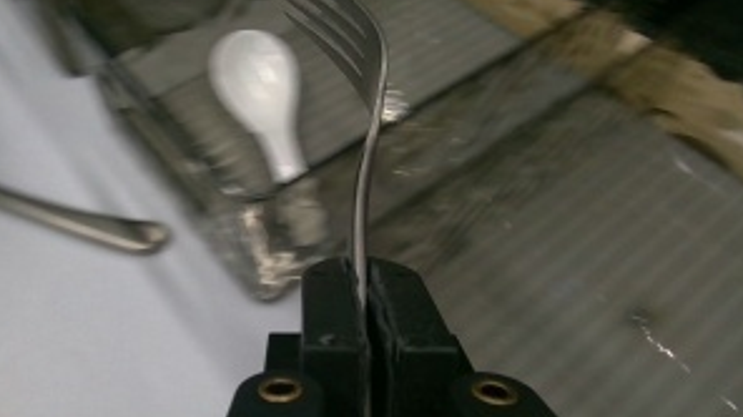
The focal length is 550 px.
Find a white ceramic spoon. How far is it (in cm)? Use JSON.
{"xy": [262, 84], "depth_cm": 29.5}
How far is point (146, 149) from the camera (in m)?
0.291
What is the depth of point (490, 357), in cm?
23.0
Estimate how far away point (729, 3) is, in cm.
26.8
